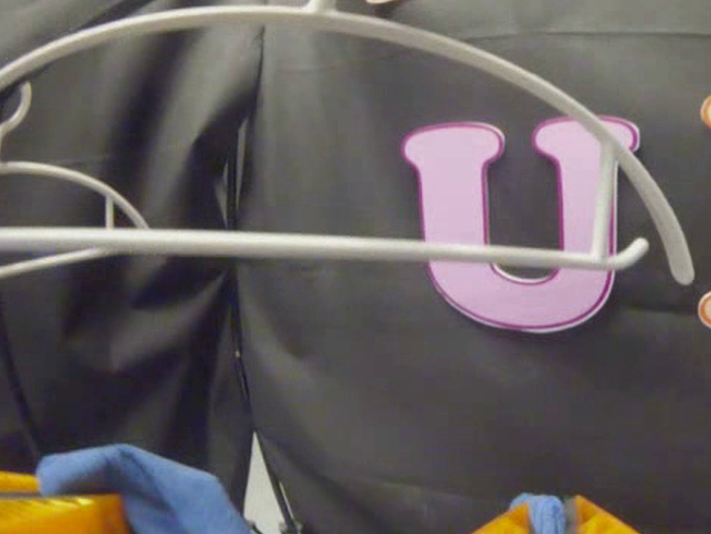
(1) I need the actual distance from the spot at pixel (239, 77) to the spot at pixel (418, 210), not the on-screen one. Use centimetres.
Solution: That's roughly 43.3 centimetres.
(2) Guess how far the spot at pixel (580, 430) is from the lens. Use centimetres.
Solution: Close to 52.7 centimetres.
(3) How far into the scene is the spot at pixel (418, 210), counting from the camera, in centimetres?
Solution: Its depth is about 66.1 centimetres.
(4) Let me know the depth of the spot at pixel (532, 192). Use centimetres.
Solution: Close to 58.0 centimetres.
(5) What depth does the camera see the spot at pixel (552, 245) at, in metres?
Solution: Maybe 0.576 metres.
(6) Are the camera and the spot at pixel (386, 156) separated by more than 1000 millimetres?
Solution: No
